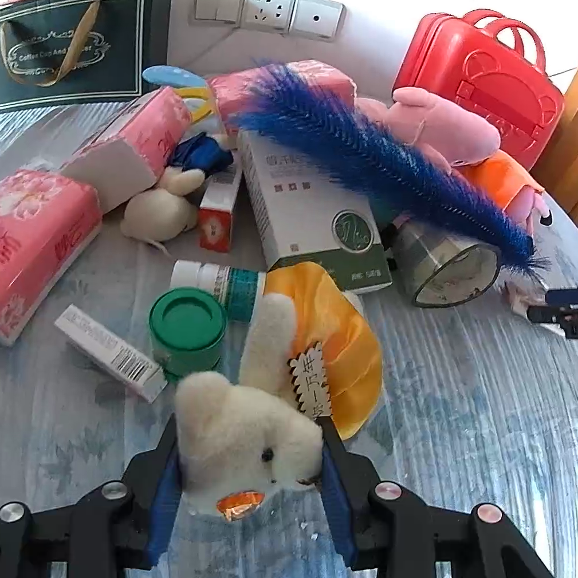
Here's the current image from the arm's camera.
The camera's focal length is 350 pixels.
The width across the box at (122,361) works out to 20mm.
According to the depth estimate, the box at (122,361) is 181mm from the camera.
